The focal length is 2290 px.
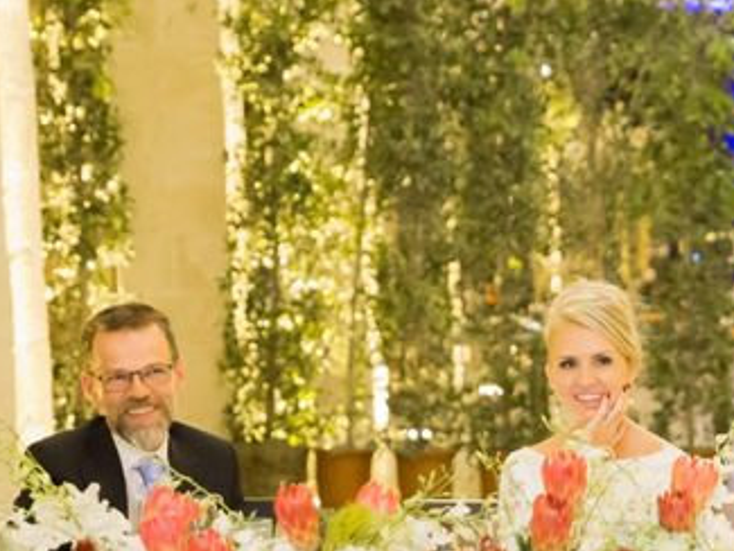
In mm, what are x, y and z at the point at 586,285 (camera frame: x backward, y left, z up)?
(-5380, -515, -24)

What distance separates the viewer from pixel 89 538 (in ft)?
12.9

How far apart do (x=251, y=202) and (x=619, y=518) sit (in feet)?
22.0

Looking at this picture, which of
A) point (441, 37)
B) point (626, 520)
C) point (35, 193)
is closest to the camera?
point (626, 520)

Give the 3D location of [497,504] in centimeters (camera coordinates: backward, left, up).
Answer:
(-395, -23, -40)

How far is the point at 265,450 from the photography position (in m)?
10.5

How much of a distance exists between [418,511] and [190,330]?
6.90 meters

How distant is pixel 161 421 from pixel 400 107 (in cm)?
493

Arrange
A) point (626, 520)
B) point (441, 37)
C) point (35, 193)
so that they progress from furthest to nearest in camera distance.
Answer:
point (441, 37), point (35, 193), point (626, 520)

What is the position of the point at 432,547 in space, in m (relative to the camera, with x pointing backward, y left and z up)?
(-3.85, -0.11, -0.46)

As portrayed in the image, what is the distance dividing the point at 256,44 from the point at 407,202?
1.02m

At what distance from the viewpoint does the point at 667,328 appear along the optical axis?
10311mm

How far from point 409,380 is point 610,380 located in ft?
16.8

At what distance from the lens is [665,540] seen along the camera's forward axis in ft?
12.5

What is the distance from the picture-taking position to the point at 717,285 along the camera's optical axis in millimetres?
10194

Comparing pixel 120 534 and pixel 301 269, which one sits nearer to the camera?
pixel 120 534

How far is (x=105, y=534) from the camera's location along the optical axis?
3939 mm

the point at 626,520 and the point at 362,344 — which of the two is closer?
the point at 626,520

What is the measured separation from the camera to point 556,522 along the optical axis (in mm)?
3717

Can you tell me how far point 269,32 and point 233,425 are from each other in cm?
183

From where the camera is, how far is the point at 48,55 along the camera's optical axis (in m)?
10.7

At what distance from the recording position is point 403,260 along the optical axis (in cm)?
1018
